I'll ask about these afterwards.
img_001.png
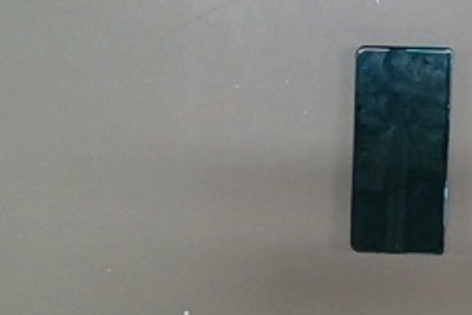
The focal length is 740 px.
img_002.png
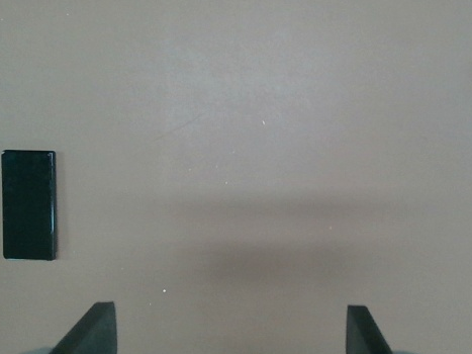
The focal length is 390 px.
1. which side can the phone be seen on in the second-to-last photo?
Right
